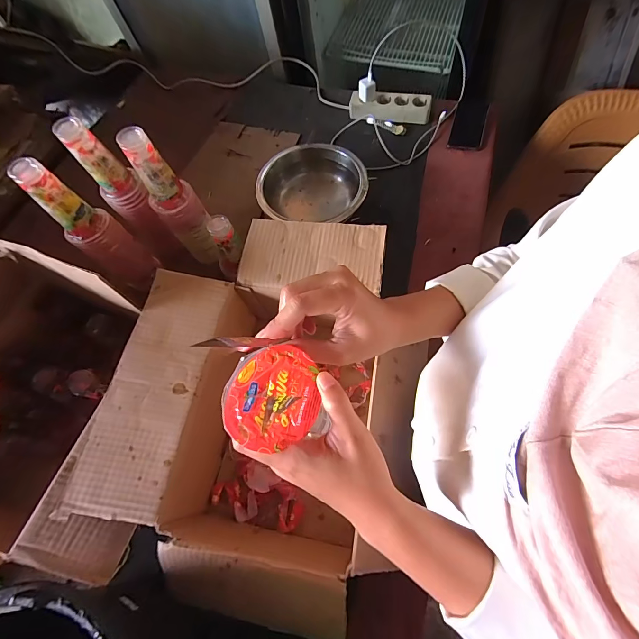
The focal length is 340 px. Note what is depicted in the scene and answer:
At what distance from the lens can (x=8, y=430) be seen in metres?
0.545

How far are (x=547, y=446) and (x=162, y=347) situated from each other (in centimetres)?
47.8

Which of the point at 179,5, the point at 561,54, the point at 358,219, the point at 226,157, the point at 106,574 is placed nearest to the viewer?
the point at 106,574

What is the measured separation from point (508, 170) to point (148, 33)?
1.180m

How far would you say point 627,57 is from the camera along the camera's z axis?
1127 millimetres

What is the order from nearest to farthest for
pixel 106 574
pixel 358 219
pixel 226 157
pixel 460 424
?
pixel 460 424 → pixel 106 574 → pixel 358 219 → pixel 226 157

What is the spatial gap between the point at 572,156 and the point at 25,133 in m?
1.416

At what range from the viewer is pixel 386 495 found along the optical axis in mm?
237

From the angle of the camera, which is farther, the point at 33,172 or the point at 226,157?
the point at 226,157

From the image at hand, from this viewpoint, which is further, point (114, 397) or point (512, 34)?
point (512, 34)

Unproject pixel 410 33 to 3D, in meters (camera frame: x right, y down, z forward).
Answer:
(0.284, -0.886, 1.009)

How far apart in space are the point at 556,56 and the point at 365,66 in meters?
0.689

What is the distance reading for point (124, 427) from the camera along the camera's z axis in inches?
18.48

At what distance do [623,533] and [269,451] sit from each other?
19.0 centimetres

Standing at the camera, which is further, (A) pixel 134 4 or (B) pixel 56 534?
(A) pixel 134 4

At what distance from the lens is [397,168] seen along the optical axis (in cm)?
76.4

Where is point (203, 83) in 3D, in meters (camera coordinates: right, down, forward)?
(-0.316, -0.652, 0.938)

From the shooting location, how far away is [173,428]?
472 mm

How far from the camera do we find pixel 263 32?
3.049ft

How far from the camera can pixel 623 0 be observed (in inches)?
39.53

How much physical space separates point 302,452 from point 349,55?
1.204 m

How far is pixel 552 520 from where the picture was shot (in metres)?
0.171

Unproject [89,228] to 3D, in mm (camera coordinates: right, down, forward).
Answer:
(-364, -147, 563)
